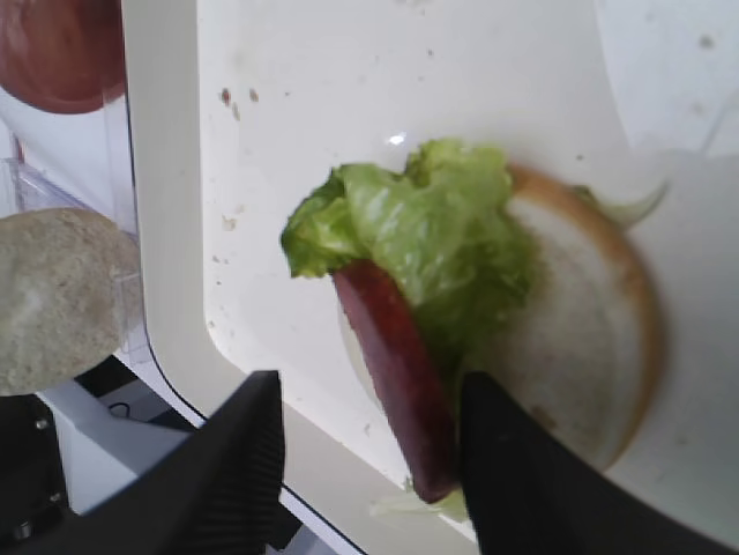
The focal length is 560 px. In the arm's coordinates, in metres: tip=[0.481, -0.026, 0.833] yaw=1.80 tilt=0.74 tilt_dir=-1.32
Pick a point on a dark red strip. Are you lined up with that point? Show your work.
Dark red strip: pixel (400, 369)
Going straight down, the gripper lands at: (381, 409)
Offset right in the picture: about 0.004 m
Offset up in the picture: about 0.011 m
Picture right, in the arm's axes = (cos(yaw), sin(yaw)) = (cos(1.80), sin(1.80)) = (-0.227, 0.974)
Picture up, in the arm's axes = (-sin(yaw), cos(yaw)) = (-0.974, -0.227)
Move = offset right * picture right + offset up * picture up = 0.004 * (-0.227, 0.974) + 0.011 * (-0.974, -0.227) = (-0.012, 0.001) m
Target = tip + move = (0.481, -0.026) + (-0.012, 0.001) = (0.469, -0.025) m
Length of the move = sqrt((-0.012)^2 + 0.001^2) = 0.012 m
Lined up (within 0.02 m)? 0.012 < 0.02, so yes
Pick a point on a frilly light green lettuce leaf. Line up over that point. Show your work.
Frilly light green lettuce leaf: pixel (423, 224)
Going straight down, the gripper lands at: (381, 409)
Offset right in the picture: about -0.001 m
Offset up in the picture: about 0.039 m
Picture right, in the arm's axes = (cos(yaw), sin(yaw)) = (cos(1.80), sin(1.80)) = (-0.227, 0.974)
Picture up, in the arm's axes = (-sin(yaw), cos(yaw)) = (-0.974, -0.227)
Move = offset right * picture right + offset up * picture up = -0.001 * (-0.227, 0.974) + 0.039 * (-0.974, -0.227) = (-0.038, -0.010) m
Target = tip + move = (0.481, -0.026) + (-0.038, -0.010) = (0.443, -0.036) m
Length of the move = sqrt((-0.038)^2 + (-0.010)^2) = 0.039 m
Lined up already (within 0.02 m)? 0.039 >= 0.02, so no
